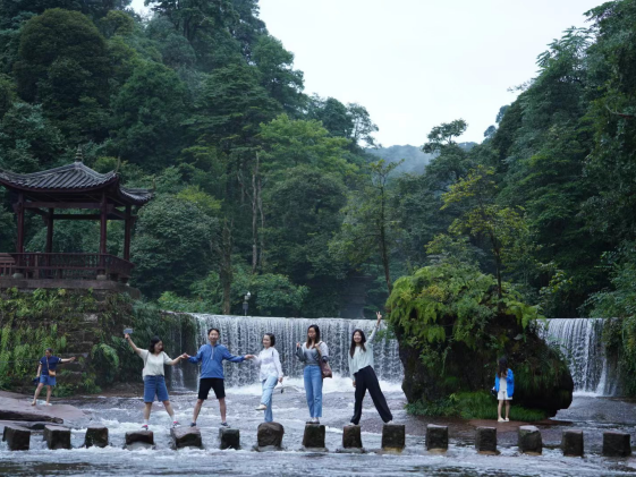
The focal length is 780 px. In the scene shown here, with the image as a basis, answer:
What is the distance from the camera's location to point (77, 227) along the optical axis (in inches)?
1516

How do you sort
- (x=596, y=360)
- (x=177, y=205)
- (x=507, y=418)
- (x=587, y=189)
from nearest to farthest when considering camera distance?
(x=507, y=418) → (x=596, y=360) → (x=587, y=189) → (x=177, y=205)

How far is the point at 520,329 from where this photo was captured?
1623cm

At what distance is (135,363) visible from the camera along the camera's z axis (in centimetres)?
2385

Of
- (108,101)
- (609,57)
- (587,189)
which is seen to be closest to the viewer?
(609,57)

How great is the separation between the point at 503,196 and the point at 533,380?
25.3m

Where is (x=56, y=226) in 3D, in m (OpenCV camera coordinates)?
(-12.95, -0.62, 38.25)

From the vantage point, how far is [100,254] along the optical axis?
23.0 meters

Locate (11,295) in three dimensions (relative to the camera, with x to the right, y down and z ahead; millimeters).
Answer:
(-8981, 1663, 22681)

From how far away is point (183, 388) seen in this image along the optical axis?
85.3 feet

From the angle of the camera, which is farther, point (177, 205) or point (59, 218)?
point (177, 205)

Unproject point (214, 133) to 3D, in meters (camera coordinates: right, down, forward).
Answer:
(-7.02, -7.18, 52.75)

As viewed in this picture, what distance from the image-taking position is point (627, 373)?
72.9 feet

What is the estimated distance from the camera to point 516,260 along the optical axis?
1307 inches

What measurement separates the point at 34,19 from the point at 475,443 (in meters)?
47.1

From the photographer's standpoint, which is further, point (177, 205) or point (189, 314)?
point (177, 205)

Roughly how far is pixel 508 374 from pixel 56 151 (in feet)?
115

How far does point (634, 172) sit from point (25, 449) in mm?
13468

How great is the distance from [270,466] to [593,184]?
28.1 meters

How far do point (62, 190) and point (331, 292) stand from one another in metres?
28.0

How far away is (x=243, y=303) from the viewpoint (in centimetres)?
4246

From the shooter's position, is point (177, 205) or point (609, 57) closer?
point (609, 57)

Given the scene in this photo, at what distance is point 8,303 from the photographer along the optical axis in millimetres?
22525
